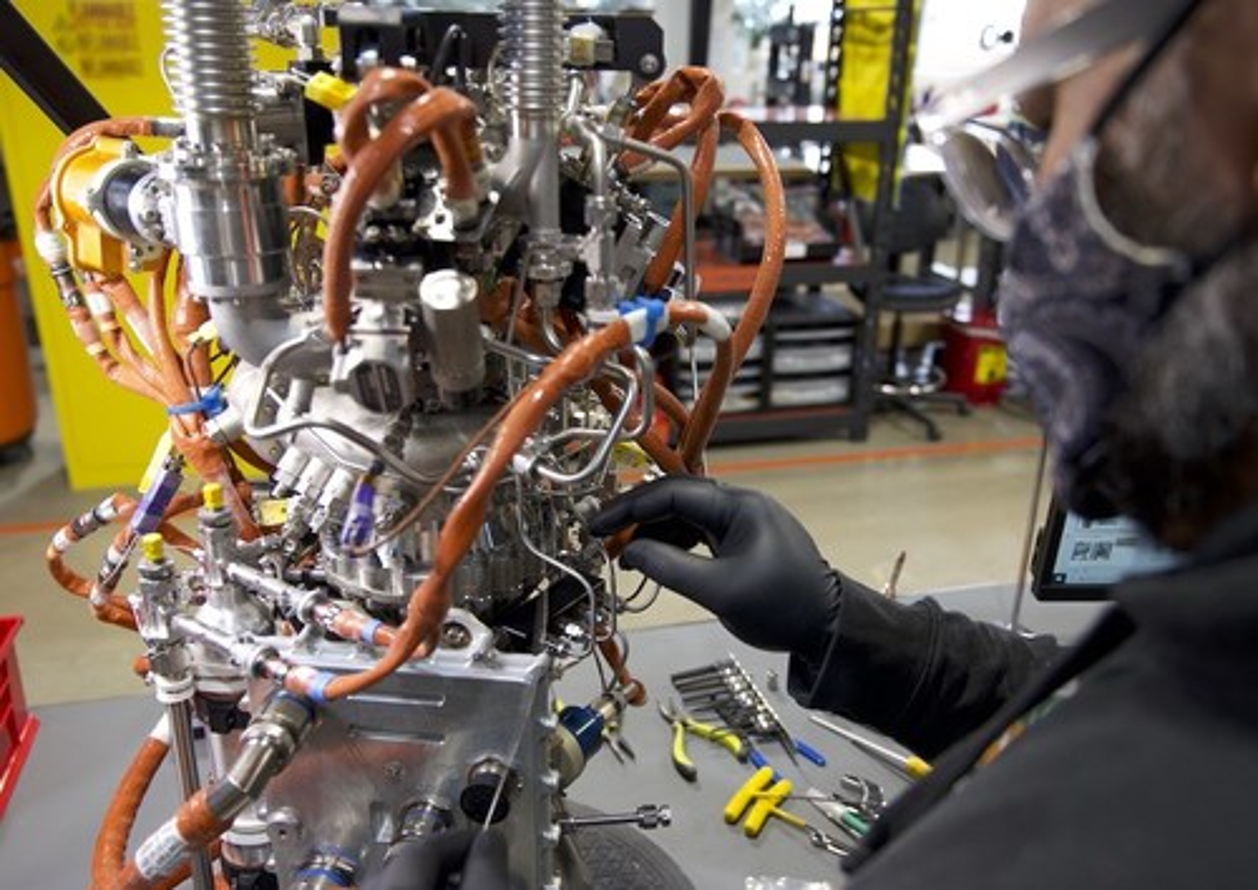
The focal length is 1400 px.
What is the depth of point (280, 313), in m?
0.90
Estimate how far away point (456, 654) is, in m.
0.91
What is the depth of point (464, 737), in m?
0.92
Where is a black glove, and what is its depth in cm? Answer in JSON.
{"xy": [740, 561], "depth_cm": 98.9}
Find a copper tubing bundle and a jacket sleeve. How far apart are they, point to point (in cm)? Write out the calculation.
Copper tubing bundle: at (481, 494), depth ≈ 81.3 cm
Jacket sleeve: at (914, 670), depth ≈ 102.0 cm
Gap across the image ≈ 32.2 cm
Depth gap = 102.0 - 81.3 = 20.7 cm
Distance = sqrt(gap across the image^2 + depth gap^2) = sqrt(32.2^2 + 20.7^2) = 38.3 cm
